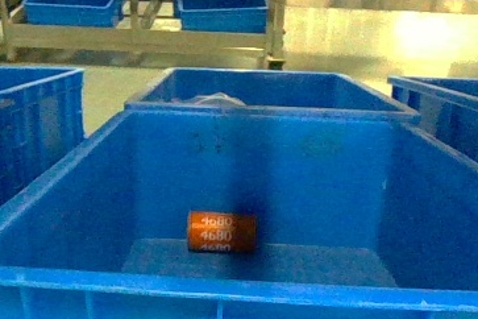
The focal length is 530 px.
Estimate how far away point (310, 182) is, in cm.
61.3
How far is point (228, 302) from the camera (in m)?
0.21
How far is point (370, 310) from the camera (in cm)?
20.9
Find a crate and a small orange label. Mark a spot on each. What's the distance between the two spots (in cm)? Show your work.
Crate: at (404, 266), depth ≈ 53.5 cm
Small orange label: at (212, 231), depth ≈ 60.3 cm
Gap across the image ≈ 19.7 cm
Depth gap = 60.3 - 53.5 = 6.8 cm
Distance = sqrt(gap across the image^2 + depth gap^2) = sqrt(19.7^2 + 6.8^2) = 20.8 cm
